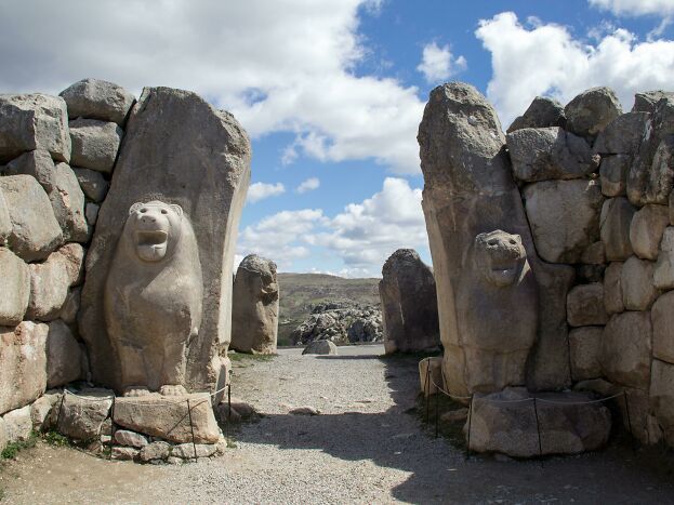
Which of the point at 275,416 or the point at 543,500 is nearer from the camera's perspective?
the point at 543,500

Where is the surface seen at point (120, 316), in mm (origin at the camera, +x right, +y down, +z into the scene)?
(-1918, 566, 6199)

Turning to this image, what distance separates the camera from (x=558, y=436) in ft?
19.5

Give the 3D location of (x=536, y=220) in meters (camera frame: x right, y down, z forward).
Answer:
(1.88, -0.31, 6.66)

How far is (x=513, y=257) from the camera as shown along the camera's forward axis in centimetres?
620

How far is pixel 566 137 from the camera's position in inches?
266

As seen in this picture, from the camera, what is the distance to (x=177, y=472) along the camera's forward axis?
5580mm

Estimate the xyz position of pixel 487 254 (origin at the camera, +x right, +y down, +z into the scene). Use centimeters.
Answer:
(132, 2, 621)

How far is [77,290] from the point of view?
642 cm

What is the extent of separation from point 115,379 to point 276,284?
7748 millimetres

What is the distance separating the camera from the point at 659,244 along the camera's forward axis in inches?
220

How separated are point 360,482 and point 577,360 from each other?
242 centimetres

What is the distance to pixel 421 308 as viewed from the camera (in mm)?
13439

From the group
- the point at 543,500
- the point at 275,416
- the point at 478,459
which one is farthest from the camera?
the point at 275,416

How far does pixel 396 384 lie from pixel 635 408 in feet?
14.8

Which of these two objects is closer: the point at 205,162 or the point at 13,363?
the point at 13,363

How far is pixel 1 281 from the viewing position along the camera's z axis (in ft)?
16.5

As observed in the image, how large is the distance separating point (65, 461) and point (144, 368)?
107cm

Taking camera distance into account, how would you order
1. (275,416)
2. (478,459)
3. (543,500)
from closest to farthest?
(543,500), (478,459), (275,416)

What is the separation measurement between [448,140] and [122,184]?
3.16 metres

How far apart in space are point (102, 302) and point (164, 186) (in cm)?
123

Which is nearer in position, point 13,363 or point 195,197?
point 13,363

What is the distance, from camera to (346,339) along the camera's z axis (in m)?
20.1
